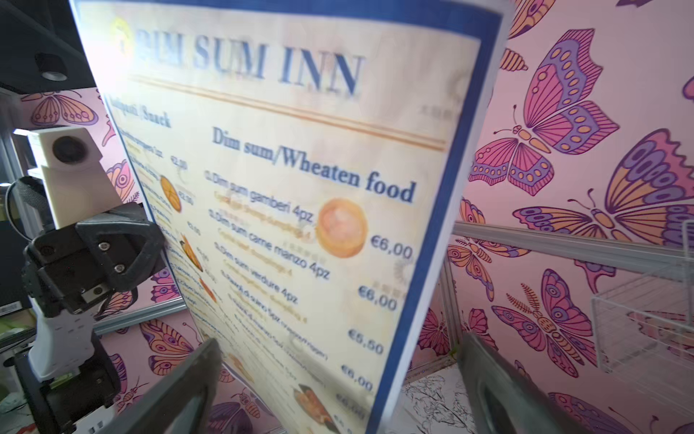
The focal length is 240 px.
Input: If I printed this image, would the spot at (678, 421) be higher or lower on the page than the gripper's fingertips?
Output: lower
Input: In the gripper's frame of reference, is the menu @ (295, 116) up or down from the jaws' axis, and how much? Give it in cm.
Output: up by 8.0
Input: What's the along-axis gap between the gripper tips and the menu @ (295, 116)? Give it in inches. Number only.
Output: 0.3
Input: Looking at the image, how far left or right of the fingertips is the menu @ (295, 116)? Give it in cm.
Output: left by 1.3
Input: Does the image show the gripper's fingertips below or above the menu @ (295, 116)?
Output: below
